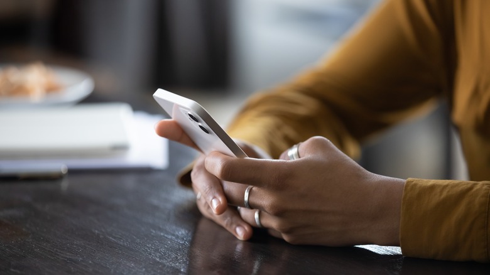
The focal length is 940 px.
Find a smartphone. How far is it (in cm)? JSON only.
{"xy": [198, 124], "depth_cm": 69.8}
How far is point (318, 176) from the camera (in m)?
0.693
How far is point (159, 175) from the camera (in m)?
0.895
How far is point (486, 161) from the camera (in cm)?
92.7
